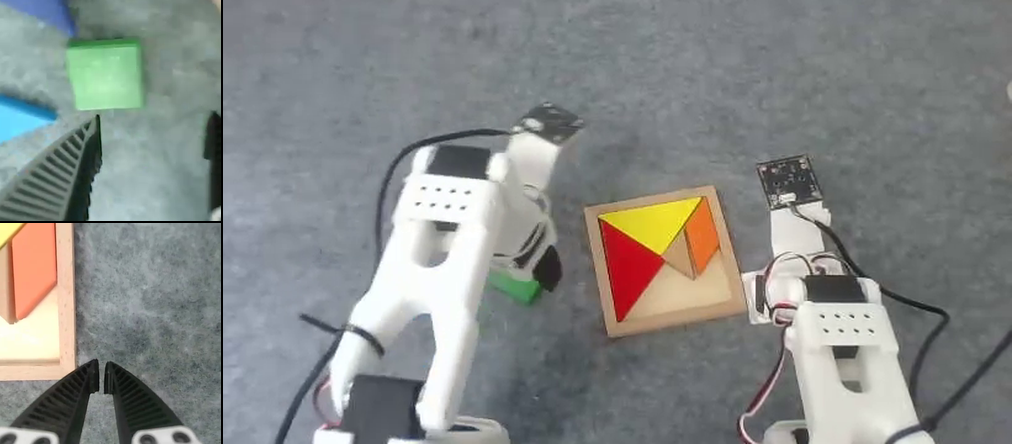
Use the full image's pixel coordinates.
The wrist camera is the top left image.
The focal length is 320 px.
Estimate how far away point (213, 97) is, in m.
0.174
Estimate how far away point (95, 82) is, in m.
0.154
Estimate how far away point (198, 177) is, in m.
0.196
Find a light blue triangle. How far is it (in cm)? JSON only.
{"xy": [12, 120], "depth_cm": 16.6}
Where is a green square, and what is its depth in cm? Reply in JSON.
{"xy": [104, 73], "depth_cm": 15.2}
